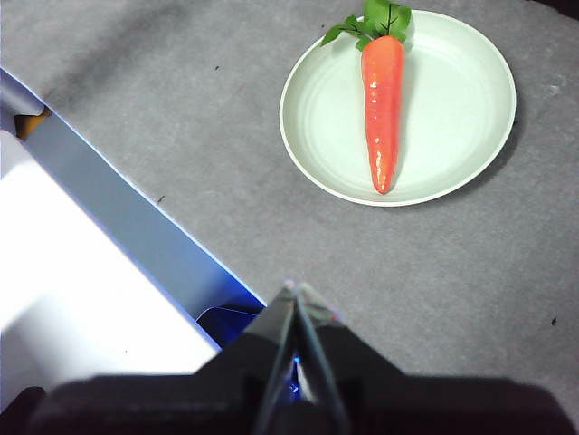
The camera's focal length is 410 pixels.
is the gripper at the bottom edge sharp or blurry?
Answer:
pretty blurry
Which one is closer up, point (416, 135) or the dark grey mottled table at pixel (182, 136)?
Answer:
point (416, 135)
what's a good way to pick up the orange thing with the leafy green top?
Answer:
grip it gently across the middle of its orange body, not by the leaves.
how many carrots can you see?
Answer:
just one
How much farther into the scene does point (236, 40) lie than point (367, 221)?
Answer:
4 inches
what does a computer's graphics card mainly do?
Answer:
it does the heavy work of drawing images and video for the screen.
